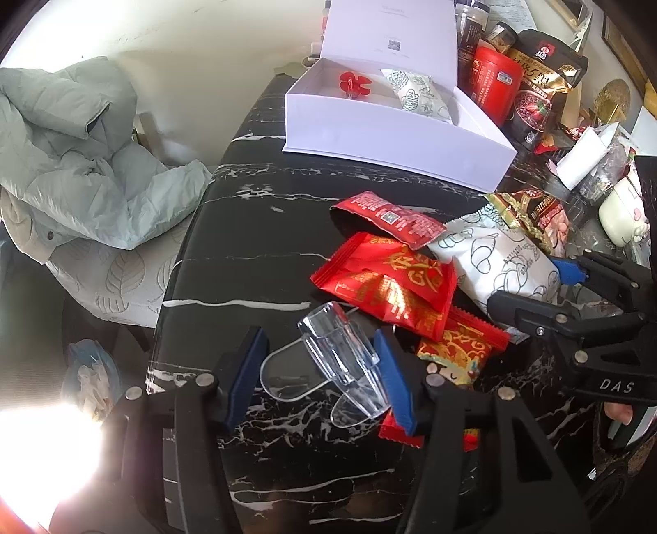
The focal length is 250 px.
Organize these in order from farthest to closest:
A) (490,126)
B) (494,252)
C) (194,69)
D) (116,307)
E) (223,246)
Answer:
(194,69) > (116,307) > (490,126) > (223,246) > (494,252)

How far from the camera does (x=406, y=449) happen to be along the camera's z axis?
0.10 m

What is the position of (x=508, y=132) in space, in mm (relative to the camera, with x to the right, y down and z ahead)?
(385, -267, 357)

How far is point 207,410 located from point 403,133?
0.746 ft

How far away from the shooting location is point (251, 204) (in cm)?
18.2

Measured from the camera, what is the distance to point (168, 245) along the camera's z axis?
49.1 cm

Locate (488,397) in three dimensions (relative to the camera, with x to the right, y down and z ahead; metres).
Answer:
(0.059, 0.047, 0.064)

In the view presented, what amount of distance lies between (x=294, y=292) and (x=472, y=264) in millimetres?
108

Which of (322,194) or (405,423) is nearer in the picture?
(405,423)

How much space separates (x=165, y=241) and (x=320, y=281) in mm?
504

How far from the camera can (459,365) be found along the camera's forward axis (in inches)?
3.94

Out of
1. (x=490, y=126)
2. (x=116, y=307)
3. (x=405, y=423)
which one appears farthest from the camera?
(x=116, y=307)

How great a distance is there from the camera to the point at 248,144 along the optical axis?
0.23 meters

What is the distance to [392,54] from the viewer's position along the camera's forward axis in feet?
0.94

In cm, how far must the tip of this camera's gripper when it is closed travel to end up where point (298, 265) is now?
4.4

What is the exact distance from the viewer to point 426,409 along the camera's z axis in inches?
2.54

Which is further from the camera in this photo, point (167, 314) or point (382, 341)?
point (167, 314)

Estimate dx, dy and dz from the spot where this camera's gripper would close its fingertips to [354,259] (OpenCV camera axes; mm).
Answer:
(20, -37, 18)

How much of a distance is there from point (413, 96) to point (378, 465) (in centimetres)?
37.1

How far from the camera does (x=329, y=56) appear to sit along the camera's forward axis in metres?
0.30

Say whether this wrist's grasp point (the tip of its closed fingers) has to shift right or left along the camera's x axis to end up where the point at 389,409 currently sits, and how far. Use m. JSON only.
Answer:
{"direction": "right", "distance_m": 0.035}

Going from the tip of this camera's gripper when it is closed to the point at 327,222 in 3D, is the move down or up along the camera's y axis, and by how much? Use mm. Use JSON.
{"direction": "up", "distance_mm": 63}

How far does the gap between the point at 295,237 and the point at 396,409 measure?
12.2 centimetres

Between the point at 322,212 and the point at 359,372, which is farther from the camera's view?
the point at 322,212

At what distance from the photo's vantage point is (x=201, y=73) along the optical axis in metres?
0.46

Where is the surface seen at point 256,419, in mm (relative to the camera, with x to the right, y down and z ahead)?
(-32, 77, 104)

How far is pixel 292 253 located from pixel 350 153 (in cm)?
11.9
